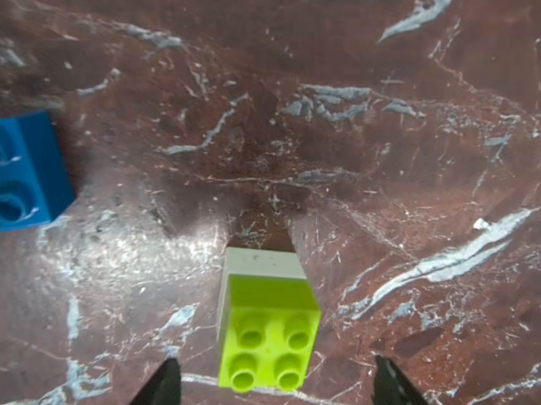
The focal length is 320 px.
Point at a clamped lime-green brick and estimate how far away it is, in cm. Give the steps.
Position in the image: (270, 308)
Opposite edges: (222, 319), (318, 325)
Size in the image = √((318 - 222)² + (325 - 319)²) = 96 px
Physical size ≈ 3.3 cm
Depth = focal length × physical size / size in the image = 320 × 3.3 / 96 = 11.0 cm
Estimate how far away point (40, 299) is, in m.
0.13
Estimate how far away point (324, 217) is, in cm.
14.2
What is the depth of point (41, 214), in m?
0.10
